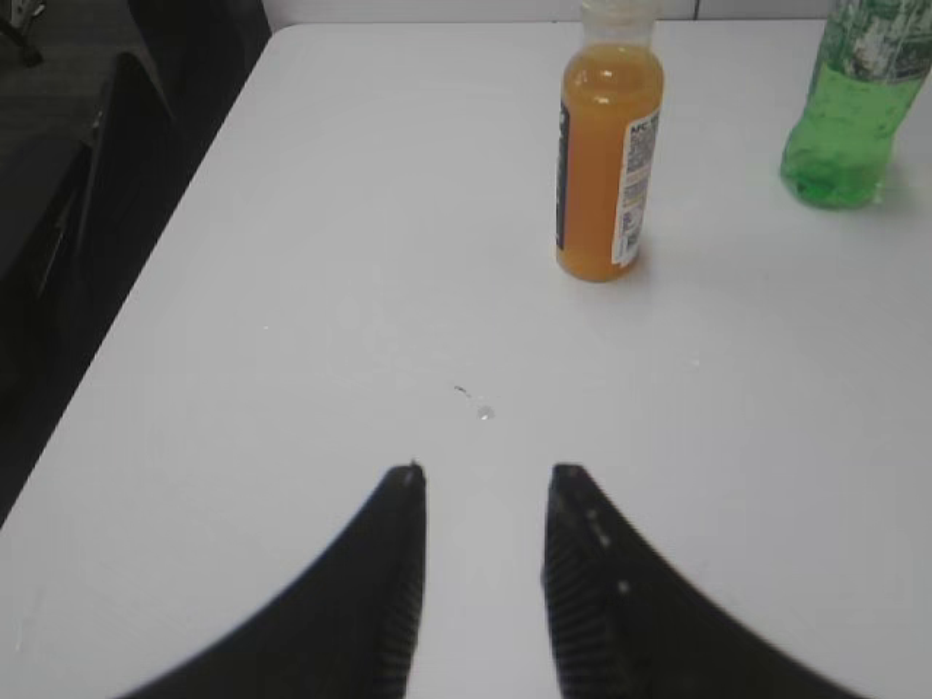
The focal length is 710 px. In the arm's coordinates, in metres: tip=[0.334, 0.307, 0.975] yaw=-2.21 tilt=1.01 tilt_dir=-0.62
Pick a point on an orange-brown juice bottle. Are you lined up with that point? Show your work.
Orange-brown juice bottle: pixel (610, 153)
Spot straight below the gripper: below the image
Offset right in the image: about 0.065 m
Offset up in the image: about 0.248 m
Image right, in the arm's axes = (cos(yaw), sin(yaw)) = (cos(-2.21), sin(-2.21)) = (-0.597, -0.803)
Image up, in the arm's axes = (-sin(yaw), cos(yaw)) = (0.803, -0.597)
Move = offset right * image right + offset up * image up = 0.065 * (-0.597, -0.803) + 0.248 * (0.803, -0.597) = (0.160, -0.200) m
New position = tip + move = (0.334, 0.307) + (0.160, -0.200) = (0.494, 0.107) m
Length of the move = sqrt(0.160^2 + (-0.200)^2) = 0.256 m
Lined up (within 0.02 m)? 0.256 >= 0.02, so no
